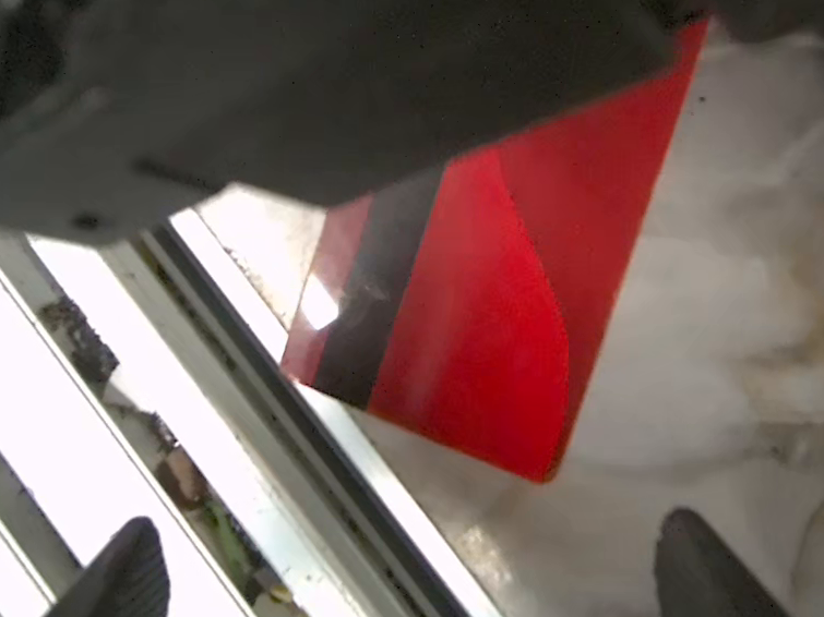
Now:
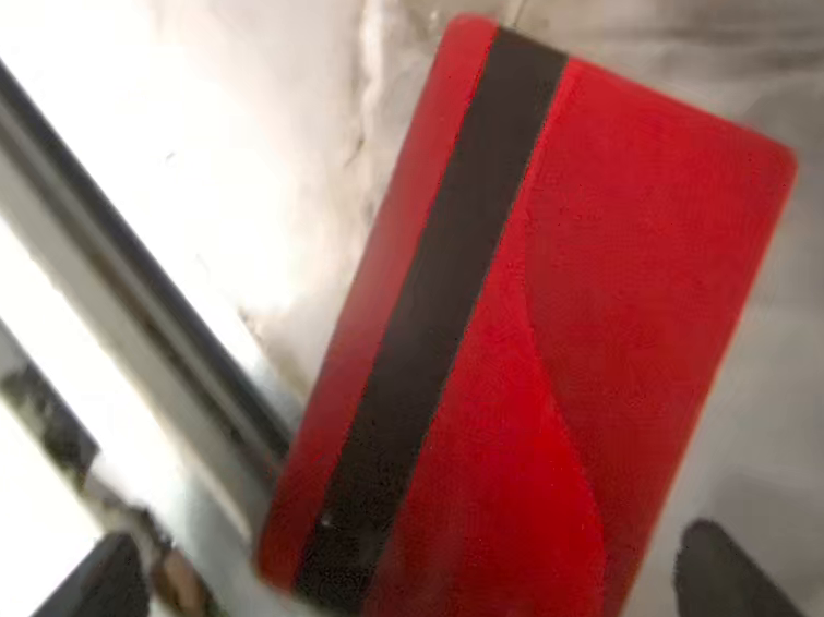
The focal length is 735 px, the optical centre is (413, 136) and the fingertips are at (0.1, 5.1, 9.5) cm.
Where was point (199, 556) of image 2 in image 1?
[197, 454]
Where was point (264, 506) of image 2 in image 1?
[253, 420]
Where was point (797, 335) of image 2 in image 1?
[677, 258]
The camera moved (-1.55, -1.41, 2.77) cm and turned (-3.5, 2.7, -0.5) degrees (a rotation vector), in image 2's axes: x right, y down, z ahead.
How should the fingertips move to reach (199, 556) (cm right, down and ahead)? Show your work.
Same point in image 1: (197, 454)
Lens distortion: small
Corrected for the turn = (197, 454) rotated by (3.5, -2.7, 0.5) degrees = (162, 404)
Disparity in y = 404 - 556 = -152 px
Pixels from centre = 404 - 136 = 268 px
Depth = (focal length × move down - pixels from centre × move ahead) / disparity = (735 × (-1.41) - 268 × 2.77) / (-152) = (-1036.35 - 742.36) / (-152) = -1778.71 / (-152) = 11.7 cm
Right of the camera ≈ -3.4 cm
Down from the camera ≈ 6.2 cm
Offset = (right, down, depth) - fingertips = (-3.4, 6.2, 11.7) - (0.1, 5.1, 9.5) = (-3.5, 1.1, 2.2) cm
Would the fingertips close on that exact spot? no
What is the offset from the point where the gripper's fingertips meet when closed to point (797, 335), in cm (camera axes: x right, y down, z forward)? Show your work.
Same point in image 1: (677, 258)
Lens distortion: small
Corrected for the turn = (677, 258) rotated by (3.5, -2.7, 0.5) degrees = (636, 213)
Disparity in x = 636 - 797 = -161 px
Pixels from centre = 636 - 413 = 223 px
Depth = (focal length × move right - pixels from centre × move ahead) / disparity = (735 × (-1.55) - 223 × 2.77) / (-161) = (-1139.25 - 617.71) / (-161) = -1756.96 / (-161) = 10.9 cm
Right of the camera ≈ 5.7 cm
Down from the camera ≈ 2.8 cm
Offset = (right, down, depth) - fingertips = (5.7, 2.8, 10.9) - (0.1, 5.1, 9.5) = (5.6, -2.3, 1.4) cm
Would the fingertips close on that exact spot? no
